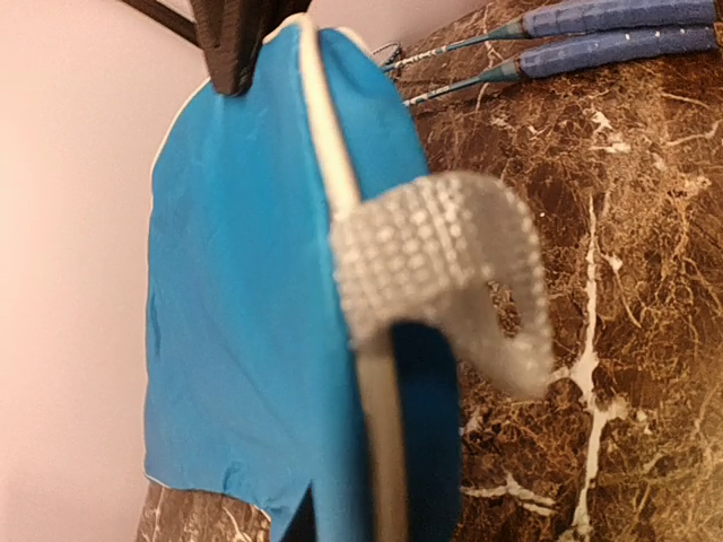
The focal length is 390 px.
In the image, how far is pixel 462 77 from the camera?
1.133 feet

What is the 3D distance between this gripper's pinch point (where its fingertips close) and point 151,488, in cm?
61.7

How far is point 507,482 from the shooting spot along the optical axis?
16.3cm

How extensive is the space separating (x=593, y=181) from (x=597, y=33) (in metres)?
0.12

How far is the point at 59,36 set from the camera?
18.88 inches

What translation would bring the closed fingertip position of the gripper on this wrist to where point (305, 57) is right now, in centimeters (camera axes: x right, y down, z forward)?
(-1.2, -9.9, -2.0)

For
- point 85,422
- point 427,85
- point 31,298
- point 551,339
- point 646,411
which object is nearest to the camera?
point 646,411

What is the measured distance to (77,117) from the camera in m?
0.52

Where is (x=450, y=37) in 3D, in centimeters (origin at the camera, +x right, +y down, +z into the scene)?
(11.9, -28.5, 40.2)

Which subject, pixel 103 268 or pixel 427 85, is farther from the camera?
pixel 103 268

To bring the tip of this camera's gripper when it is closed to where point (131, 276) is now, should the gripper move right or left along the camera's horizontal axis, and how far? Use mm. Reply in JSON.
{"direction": "left", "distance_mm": 373}

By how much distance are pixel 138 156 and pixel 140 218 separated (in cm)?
11.2

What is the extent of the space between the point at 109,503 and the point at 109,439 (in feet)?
0.41

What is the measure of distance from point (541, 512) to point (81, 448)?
676 millimetres

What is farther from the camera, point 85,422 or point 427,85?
point 85,422

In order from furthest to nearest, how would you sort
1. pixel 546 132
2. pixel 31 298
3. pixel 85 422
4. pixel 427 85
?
1. pixel 85 422
2. pixel 31 298
3. pixel 427 85
4. pixel 546 132

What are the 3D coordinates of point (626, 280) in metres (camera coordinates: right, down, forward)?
(0.137, 0.004, 0.160)

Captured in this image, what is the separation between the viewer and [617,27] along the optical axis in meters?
0.18

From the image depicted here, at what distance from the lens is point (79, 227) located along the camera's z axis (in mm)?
529

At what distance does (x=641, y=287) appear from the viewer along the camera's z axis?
0.500 ft

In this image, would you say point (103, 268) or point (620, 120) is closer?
point (620, 120)

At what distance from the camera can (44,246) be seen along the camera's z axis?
0.49 m

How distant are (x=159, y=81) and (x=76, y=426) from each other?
0.63 meters

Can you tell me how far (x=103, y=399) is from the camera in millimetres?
534

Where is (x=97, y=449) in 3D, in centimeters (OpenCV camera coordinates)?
(-43.3, 30.2, 51.5)

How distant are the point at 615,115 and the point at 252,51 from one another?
0.23 meters

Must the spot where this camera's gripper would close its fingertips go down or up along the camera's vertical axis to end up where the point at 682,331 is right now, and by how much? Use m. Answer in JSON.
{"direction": "up", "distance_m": 0.028}
